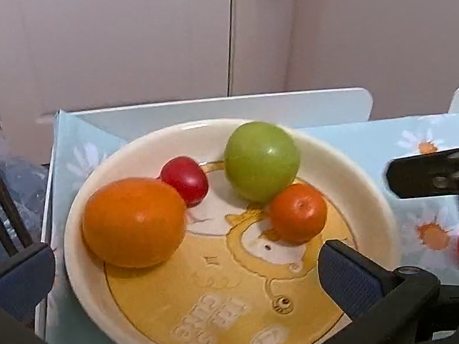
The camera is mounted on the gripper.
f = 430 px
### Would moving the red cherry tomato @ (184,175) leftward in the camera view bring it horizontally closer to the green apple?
no

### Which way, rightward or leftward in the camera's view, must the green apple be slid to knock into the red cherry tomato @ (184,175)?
leftward

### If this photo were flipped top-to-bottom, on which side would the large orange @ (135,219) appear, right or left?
left

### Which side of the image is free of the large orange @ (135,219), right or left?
right

